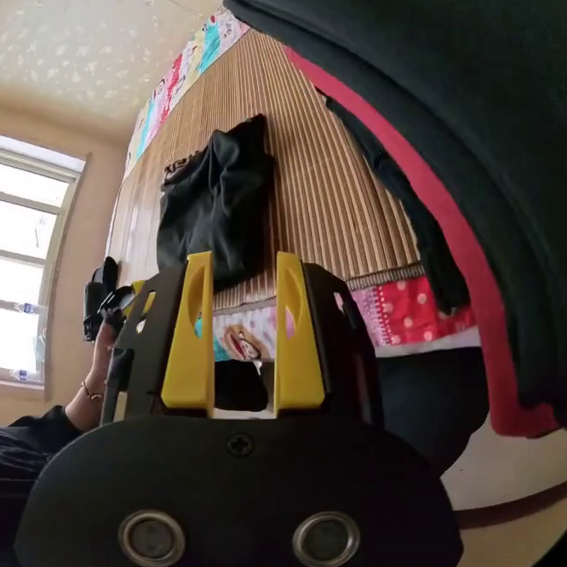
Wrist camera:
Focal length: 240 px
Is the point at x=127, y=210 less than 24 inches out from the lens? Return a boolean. false
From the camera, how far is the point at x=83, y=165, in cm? 138.9 centimeters
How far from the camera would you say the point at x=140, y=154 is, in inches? 39.9 inches
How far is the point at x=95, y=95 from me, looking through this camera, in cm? 108.3 centimeters
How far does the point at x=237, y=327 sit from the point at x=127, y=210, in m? 0.988 meters
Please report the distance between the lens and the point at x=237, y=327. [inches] 13.0 inches
